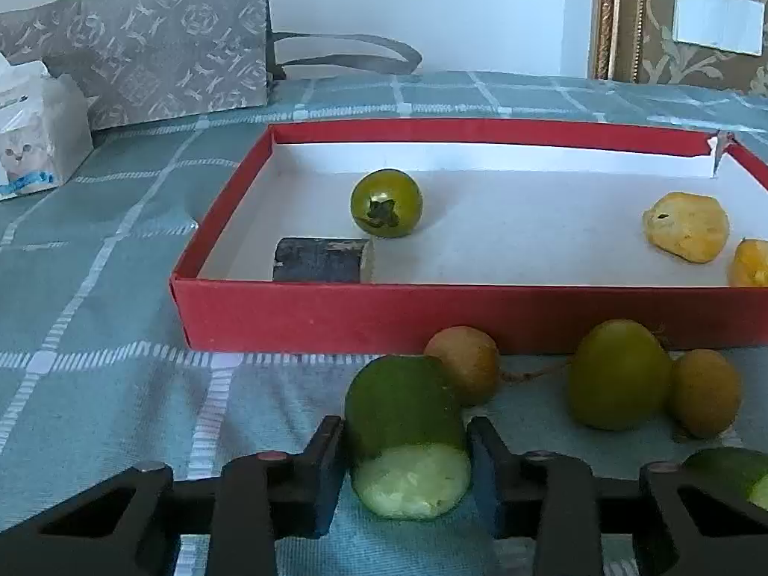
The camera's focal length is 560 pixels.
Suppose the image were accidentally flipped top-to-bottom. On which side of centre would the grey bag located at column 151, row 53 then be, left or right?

left

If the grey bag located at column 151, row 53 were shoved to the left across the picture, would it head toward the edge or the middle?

the edge

